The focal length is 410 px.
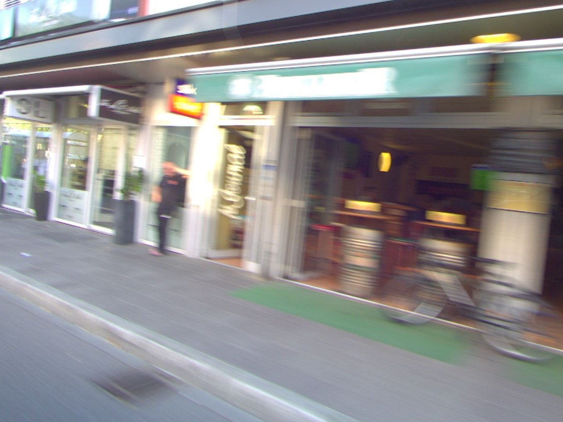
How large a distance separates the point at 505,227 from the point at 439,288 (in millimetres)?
938

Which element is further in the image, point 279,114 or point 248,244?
point 248,244

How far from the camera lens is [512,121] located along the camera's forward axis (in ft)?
13.6

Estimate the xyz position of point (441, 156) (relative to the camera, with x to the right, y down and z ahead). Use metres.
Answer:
(5.38, -1.77, 13.24)

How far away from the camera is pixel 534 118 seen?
4027mm

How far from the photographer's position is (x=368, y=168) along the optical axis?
12070 mm

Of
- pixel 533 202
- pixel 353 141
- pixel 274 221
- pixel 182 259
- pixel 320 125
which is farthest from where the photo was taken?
pixel 353 141

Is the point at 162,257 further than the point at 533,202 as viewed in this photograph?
Yes

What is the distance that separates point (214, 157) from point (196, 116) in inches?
27.5

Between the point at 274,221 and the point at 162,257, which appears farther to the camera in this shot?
the point at 162,257

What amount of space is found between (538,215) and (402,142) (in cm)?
768

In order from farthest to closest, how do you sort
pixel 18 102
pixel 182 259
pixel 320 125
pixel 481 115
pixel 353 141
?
1. pixel 353 141
2. pixel 18 102
3. pixel 182 259
4. pixel 320 125
5. pixel 481 115

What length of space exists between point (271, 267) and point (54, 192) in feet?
21.9

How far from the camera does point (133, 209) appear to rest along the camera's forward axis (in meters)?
8.04

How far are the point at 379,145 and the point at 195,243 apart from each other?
7400 millimetres

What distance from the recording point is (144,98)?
8.11 metres

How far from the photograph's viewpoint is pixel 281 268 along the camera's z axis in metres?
6.12

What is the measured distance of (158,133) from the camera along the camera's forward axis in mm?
8071

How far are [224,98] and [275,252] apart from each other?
2.54 meters

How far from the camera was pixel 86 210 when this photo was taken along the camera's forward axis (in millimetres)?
9349

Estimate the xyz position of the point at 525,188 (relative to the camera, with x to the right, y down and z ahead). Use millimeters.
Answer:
(2576, -225, 4067)

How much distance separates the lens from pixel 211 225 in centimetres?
717

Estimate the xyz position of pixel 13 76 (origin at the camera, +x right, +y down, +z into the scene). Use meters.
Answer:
(-5.61, -2.72, 9.28)
